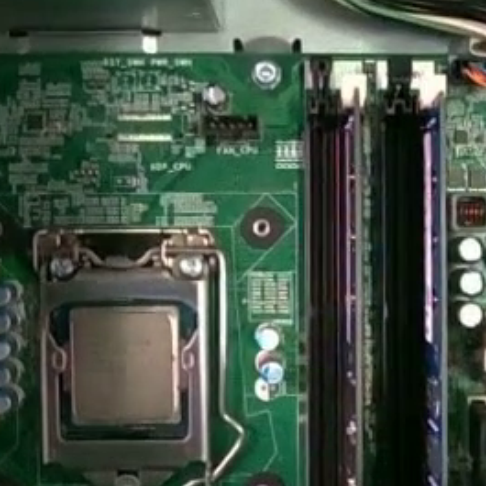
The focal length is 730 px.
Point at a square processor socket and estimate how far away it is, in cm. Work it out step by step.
Pixel: (125, 347)
Edges: (125, 307), (125, 426)
Span in the image = 426 - 307 = 119 px
True span: about 3.3 cm
Depth = focal length * true span / span in the image = 730 * 3.3 / 119 = 20.2 cm
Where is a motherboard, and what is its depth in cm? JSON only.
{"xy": [24, 265], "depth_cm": 20.4}
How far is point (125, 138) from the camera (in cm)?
20.6
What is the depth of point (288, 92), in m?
0.207
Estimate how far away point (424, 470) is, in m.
0.203
